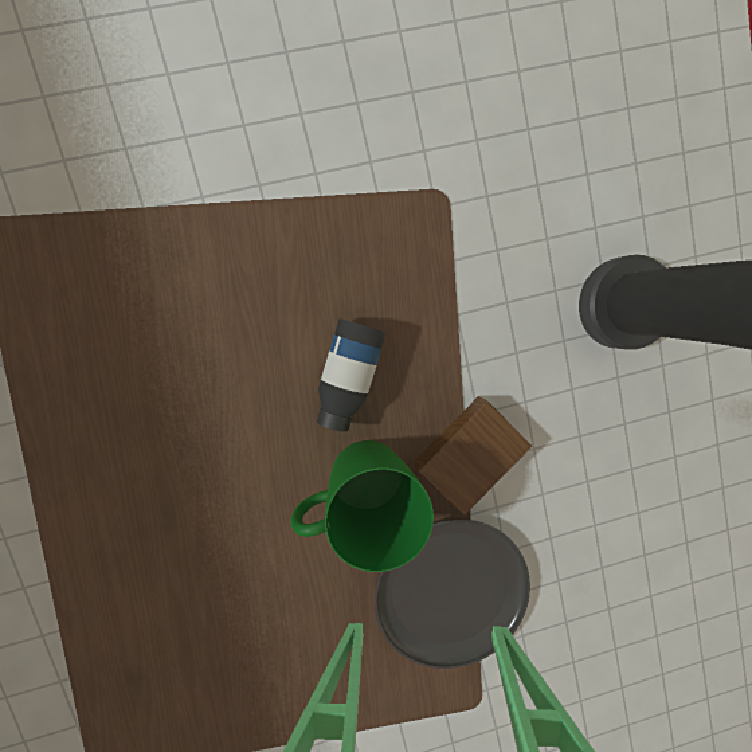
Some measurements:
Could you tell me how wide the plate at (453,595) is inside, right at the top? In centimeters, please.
15.5 cm
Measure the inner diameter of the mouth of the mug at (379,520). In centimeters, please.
8.0 cm
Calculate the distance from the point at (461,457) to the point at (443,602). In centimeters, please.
16.3 cm
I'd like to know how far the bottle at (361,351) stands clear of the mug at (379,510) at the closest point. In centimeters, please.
1.7 cm
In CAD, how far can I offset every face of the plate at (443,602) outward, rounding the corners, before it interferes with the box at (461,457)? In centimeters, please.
1.0 cm
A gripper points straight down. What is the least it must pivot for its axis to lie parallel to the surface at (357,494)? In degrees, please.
90 deg
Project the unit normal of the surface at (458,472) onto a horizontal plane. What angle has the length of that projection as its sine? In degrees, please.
0 deg
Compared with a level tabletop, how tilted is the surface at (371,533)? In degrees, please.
86 deg
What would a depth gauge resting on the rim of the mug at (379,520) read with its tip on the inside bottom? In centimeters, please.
9.7 cm
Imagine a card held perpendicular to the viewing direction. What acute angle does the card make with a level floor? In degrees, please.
10 deg
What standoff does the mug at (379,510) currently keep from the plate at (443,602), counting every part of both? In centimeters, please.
3.5 cm
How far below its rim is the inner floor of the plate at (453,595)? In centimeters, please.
1.1 cm
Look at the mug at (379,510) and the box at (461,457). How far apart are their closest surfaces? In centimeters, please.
0.9 cm
